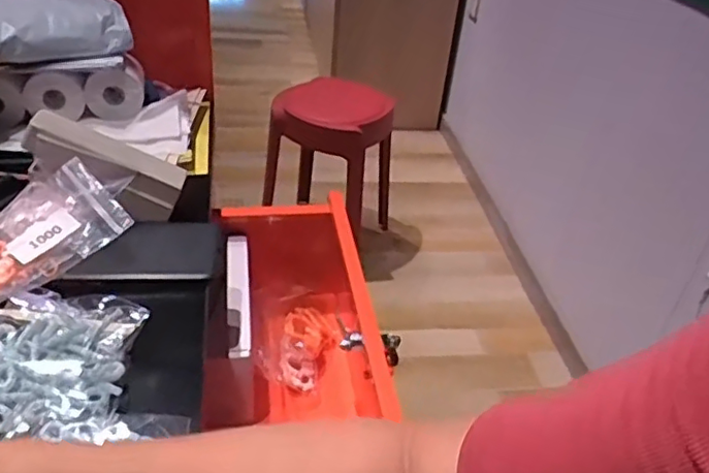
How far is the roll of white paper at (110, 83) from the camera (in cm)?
65.9
